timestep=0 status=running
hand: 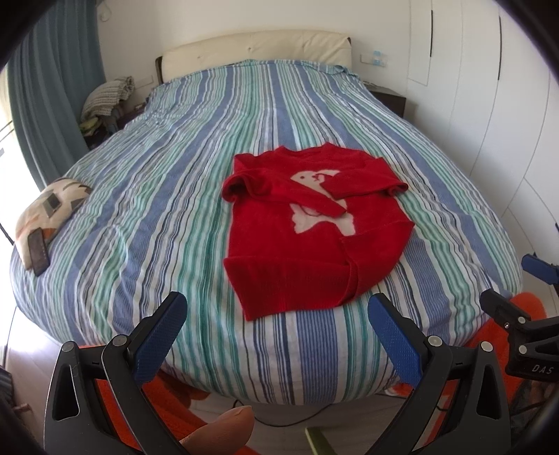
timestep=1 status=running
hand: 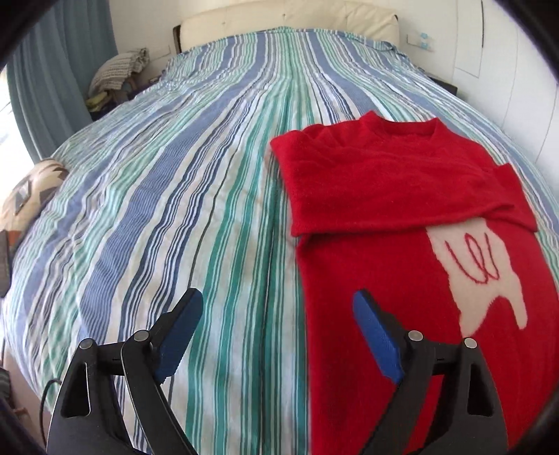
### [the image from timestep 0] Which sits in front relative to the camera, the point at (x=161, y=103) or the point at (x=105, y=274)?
point at (x=105, y=274)

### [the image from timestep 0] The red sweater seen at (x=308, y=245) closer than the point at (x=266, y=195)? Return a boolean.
True

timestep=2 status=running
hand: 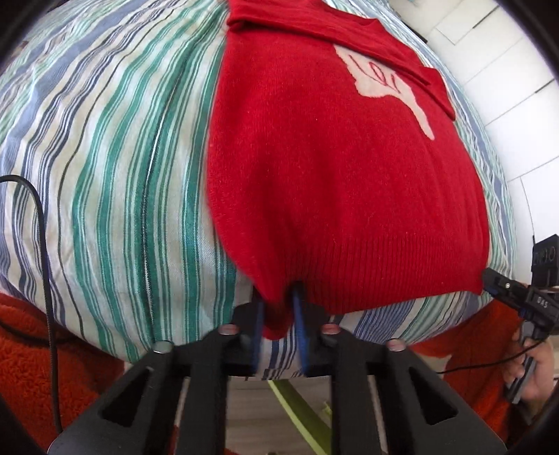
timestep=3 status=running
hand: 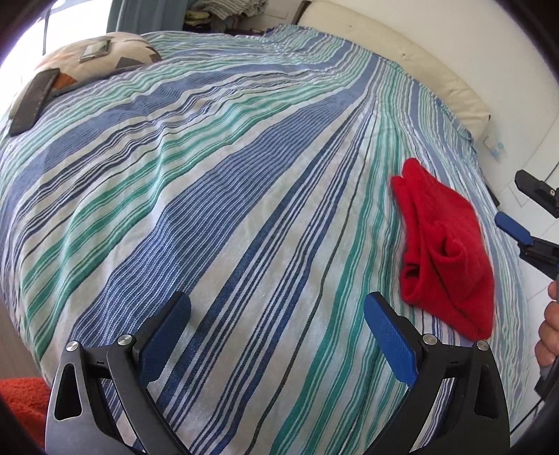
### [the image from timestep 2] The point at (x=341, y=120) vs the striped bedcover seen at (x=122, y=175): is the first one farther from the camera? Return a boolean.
True

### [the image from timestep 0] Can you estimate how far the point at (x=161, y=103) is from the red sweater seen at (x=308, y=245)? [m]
1.650

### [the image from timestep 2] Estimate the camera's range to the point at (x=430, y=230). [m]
0.128

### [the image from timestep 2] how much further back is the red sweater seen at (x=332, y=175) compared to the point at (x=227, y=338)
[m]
0.045

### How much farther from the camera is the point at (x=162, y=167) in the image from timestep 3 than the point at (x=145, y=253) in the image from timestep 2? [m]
0.066

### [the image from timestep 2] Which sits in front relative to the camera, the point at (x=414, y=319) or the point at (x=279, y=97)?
point at (x=279, y=97)

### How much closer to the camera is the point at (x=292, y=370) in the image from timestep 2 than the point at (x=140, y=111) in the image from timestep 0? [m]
1.331

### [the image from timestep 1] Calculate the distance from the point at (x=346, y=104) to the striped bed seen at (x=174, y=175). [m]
0.326

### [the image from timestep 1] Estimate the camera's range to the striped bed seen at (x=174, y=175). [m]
0.240

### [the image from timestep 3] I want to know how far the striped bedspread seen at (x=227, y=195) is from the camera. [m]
0.159

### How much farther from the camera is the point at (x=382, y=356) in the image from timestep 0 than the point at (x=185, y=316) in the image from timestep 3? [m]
0.138

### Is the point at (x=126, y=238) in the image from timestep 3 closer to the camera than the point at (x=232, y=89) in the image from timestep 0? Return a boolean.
True

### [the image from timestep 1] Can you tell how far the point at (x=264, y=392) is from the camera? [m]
0.100

